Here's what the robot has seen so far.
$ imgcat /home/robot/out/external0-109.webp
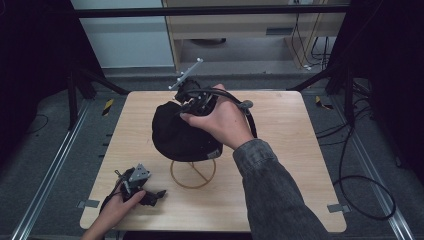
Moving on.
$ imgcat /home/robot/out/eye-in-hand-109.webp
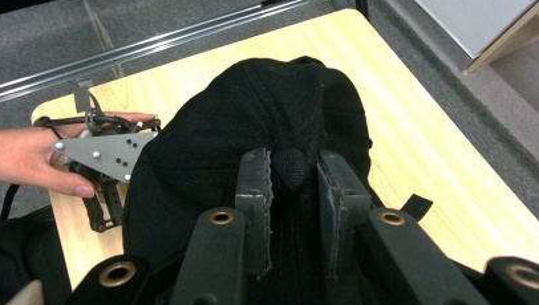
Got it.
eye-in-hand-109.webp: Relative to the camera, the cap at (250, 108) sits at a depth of 11.4 centimeters.
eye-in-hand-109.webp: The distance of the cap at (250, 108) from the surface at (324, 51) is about 45.0 centimeters.
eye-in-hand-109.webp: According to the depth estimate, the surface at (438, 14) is 134.4 centimeters from the camera.
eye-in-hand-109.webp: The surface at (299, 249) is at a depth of 8.9 centimeters.
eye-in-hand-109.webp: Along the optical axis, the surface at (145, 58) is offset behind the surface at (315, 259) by 113.9 centimeters.
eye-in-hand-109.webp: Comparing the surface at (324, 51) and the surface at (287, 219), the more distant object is the surface at (324, 51).
